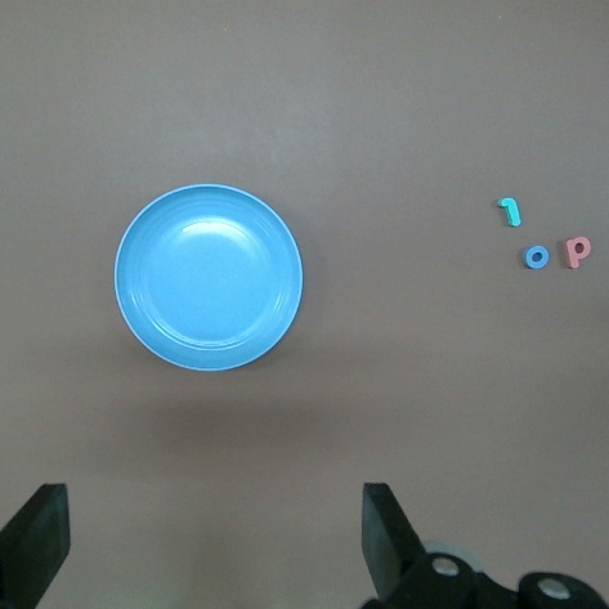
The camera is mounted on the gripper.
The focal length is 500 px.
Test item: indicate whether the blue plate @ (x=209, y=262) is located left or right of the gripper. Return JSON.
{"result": "left"}
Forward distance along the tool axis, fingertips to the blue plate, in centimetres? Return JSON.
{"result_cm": 38.4}
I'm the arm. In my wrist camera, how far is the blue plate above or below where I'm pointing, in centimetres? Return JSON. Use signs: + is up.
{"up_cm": 7.6}
